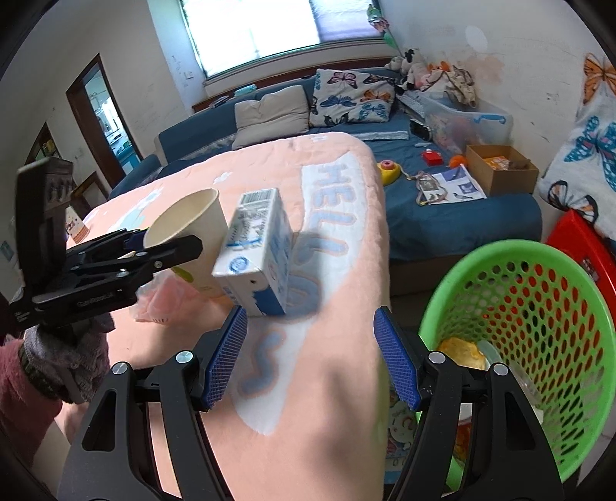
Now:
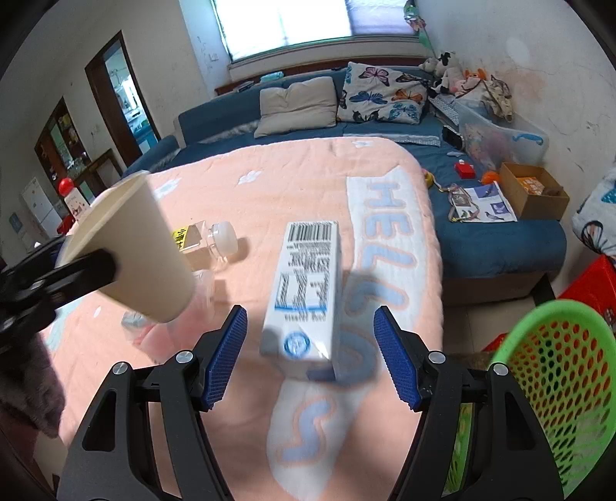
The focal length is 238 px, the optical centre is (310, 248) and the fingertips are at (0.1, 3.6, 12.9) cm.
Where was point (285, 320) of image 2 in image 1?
[232, 251]
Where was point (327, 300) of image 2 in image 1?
[263, 234]
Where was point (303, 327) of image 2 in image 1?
[244, 254]
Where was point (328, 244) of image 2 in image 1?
[268, 202]
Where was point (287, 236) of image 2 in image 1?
[240, 201]
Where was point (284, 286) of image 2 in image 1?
[234, 232]
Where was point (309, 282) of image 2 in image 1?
[252, 226]
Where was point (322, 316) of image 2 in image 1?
[258, 245]
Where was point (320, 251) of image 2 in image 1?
[261, 206]
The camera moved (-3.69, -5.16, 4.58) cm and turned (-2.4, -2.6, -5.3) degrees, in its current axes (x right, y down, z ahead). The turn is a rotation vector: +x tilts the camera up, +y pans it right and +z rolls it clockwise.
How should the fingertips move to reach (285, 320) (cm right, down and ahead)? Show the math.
Same point in image 1: (232, 251)
Lens distortion: small
With the camera's turn undone = (232, 251) rotated by (2.4, 2.6, 5.3) degrees = (244, 234)
Disparity in y = 234 - 320 = -86 px
Pixels from centre = 234 - 248 = -14 px
Depth = (focal length * move down - pixels from centre * move ahead) / disparity = (238 * (-5.16) - (-14) * 4.58) / (-86) = (-1228.08 - (-64.12)) / (-86) = -1163.96 / (-86) = 13.5 cm
Right of the camera = (x - centre x) * depth / focal length = (285 - 310) * 13.5 / 238 = -1.4 cm
Down from the camera = (y - centre y) * depth / focal length = (320 - 248) * 13.5 / 238 = 4.1 cm
From the fingertips = (right, down, depth) - fingertips = (-1.4, 4.1, 13.5) - (0.1, 3.6, 12.9) = (-1.5, 0.5, 0.6) cm
Between the fingers? maybe
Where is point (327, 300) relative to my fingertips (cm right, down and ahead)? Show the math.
Same point in image 1: (263, 234)
Lens distortion: small
With the camera's turn undone = (263, 234) rotated by (2.4, 2.6, 5.3) degrees = (276, 220)
Disparity in y = 220 - 300 = -80 px
Pixels from centre = 220 - 248 = -28 px
Depth = (focal length * move down - pixels from centre * move ahead) / disparity = (238 * (-5.16) - (-28) * 4.58) / (-80) = (-1228.08 - (-128.24)) / (-80) = -1099.84 / (-80) = 13.7 cm
Right of the camera = (x - centre x) * depth / focal length = (327 - 310) * 13.7 / 238 = 1.0 cm
Down from the camera = (y - centre y) * depth / focal length = (300 - 248) * 13.7 / 238 = 3.0 cm
From the fingertips = (right, down, depth) - fingertips = (1.0, 3.0, 13.7) - (0.1, 3.6, 12.9) = (0.9, -0.6, 0.8) cm
Between the fingers? maybe
